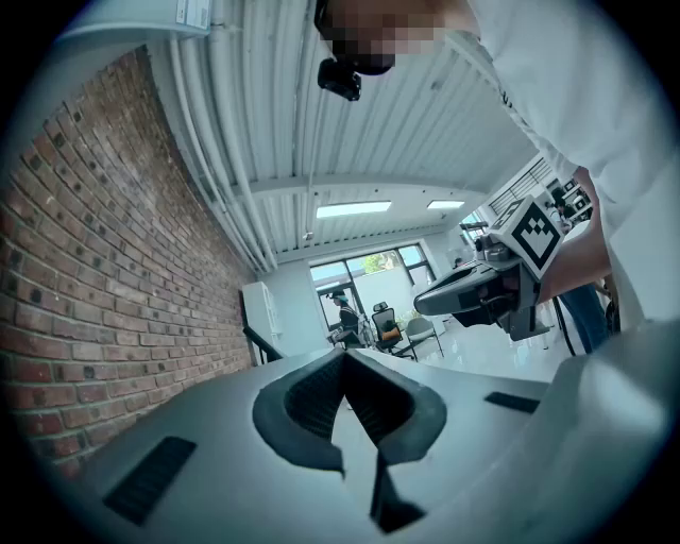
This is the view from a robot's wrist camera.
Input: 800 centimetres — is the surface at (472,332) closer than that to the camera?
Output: yep
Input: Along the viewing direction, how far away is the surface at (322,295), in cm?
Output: roughly 363.2 centimetres
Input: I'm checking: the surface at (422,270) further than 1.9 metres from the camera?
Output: yep
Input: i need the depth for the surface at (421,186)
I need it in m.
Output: roughly 2.420 metres
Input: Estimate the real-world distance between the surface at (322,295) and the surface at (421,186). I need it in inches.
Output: roughly 117.6 inches
